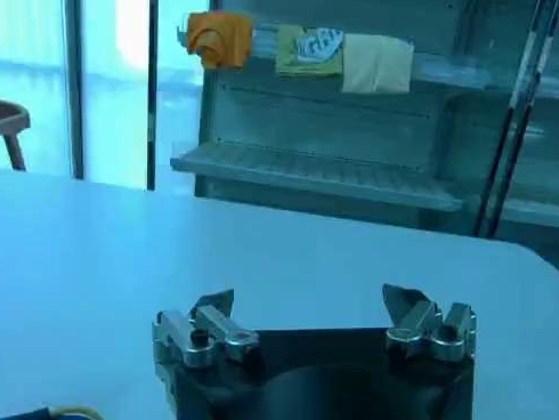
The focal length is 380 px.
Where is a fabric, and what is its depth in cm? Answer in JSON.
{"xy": [378, 56], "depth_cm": 105.3}
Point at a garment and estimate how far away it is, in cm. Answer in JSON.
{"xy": [220, 31], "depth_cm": 104.8}
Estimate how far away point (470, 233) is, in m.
1.136
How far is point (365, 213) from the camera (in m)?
1.534
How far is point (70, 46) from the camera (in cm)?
170.4
